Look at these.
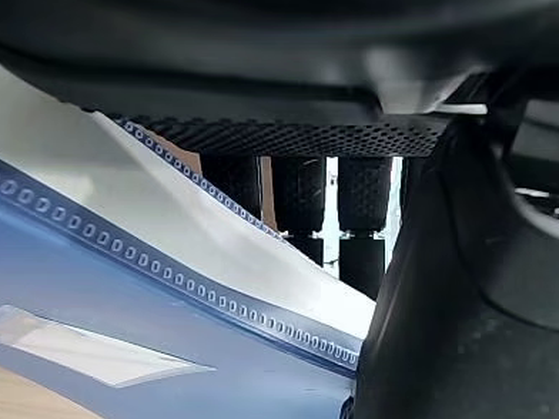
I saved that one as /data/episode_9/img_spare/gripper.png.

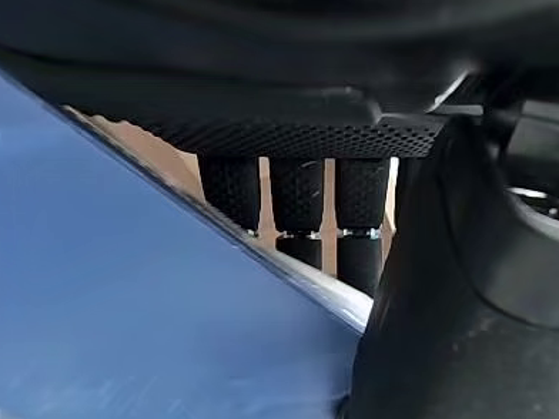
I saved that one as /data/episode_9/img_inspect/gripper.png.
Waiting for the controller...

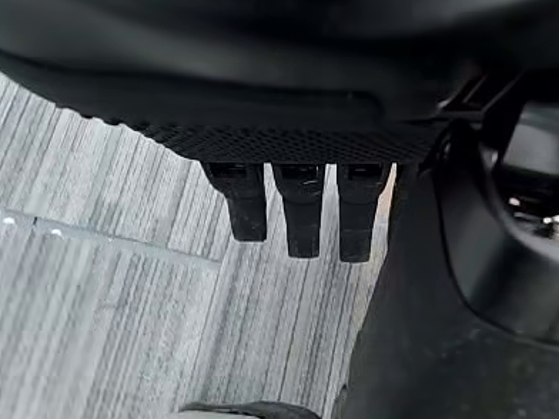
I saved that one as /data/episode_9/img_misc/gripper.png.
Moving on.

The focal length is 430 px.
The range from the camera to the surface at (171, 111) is 0.068 m.
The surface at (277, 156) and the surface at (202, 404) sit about 0.494 m from each other.
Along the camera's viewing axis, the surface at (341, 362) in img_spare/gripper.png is 0.105 m out.
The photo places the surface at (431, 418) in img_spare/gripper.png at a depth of 0.065 m.
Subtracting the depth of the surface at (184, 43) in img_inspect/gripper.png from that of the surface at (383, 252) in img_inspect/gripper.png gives 0.089 m.
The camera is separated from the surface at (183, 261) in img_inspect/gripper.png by 0.088 m.
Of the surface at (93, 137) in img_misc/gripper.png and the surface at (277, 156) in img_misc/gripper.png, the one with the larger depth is the surface at (93, 137) in img_misc/gripper.png.
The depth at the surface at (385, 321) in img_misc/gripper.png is 0.070 m.
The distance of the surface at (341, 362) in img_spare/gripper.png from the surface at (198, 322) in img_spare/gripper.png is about 0.036 m.
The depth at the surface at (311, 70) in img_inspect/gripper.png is 0.055 m.
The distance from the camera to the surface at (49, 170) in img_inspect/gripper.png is 0.075 m.
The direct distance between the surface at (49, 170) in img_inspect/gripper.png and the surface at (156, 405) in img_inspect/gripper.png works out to 0.058 m.
